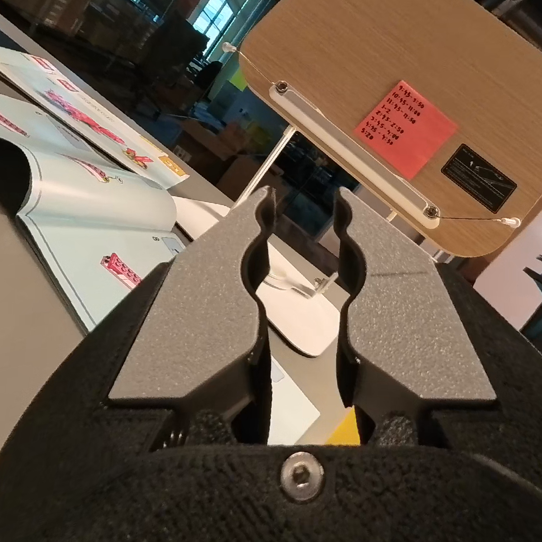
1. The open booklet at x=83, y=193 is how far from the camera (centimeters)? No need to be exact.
25 cm.
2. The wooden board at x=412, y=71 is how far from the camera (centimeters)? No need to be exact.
34 cm.
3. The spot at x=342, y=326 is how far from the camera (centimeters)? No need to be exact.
8 cm.
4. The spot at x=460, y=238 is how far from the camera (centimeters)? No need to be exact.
34 cm.
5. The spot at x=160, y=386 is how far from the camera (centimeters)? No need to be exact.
7 cm.
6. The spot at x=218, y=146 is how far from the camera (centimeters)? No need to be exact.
285 cm.
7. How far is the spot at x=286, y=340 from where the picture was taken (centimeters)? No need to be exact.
33 cm.
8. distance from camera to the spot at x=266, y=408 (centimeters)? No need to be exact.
23 cm.
